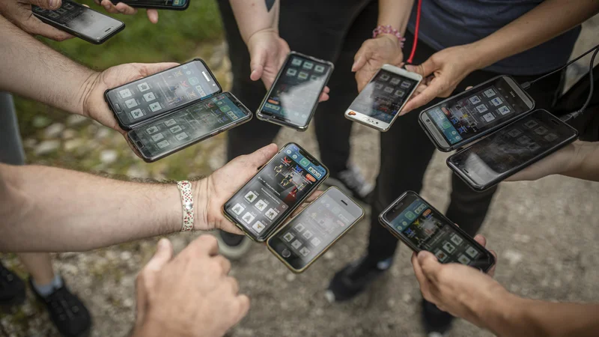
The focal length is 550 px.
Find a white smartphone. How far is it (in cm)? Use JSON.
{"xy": [383, 97], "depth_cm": 80.2}
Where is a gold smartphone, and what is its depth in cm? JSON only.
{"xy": [314, 230], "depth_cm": 72.3}
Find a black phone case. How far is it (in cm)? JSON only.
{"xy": [513, 170], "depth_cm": 71.8}
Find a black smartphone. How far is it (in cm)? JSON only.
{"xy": [511, 150], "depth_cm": 73.5}
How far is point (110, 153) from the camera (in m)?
1.108
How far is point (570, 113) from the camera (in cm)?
74.0
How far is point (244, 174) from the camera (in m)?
0.739
